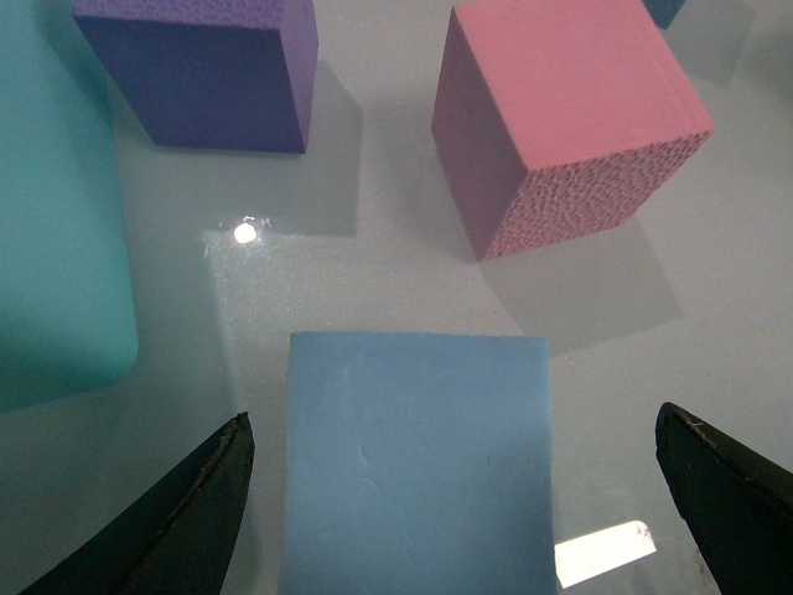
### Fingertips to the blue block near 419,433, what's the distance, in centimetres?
0.8 cm

